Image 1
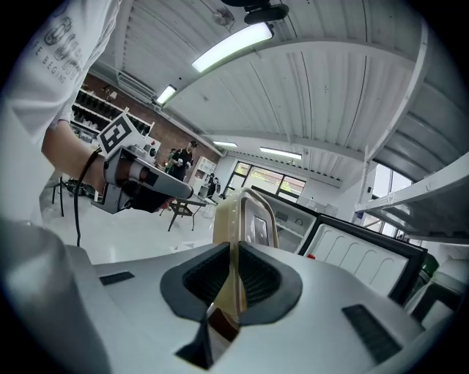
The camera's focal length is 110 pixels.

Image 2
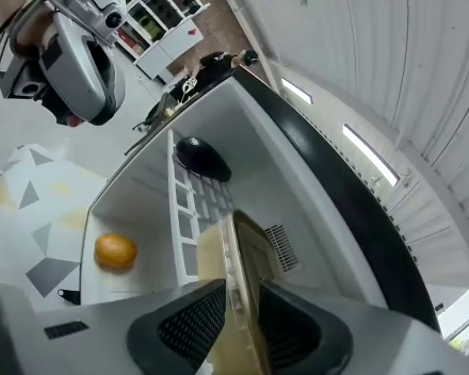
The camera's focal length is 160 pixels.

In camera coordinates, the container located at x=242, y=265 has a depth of 0.1 meters.
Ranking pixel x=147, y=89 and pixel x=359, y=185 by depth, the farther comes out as pixel x=147, y=89.
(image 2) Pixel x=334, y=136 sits 3.4 meters from the camera.
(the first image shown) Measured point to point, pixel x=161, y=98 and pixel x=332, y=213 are 6.0 meters apart.
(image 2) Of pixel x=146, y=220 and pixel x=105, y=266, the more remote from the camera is pixel x=146, y=220.
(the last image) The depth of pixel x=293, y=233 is 0.3 meters.
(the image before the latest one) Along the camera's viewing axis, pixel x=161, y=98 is 2.2 meters out.
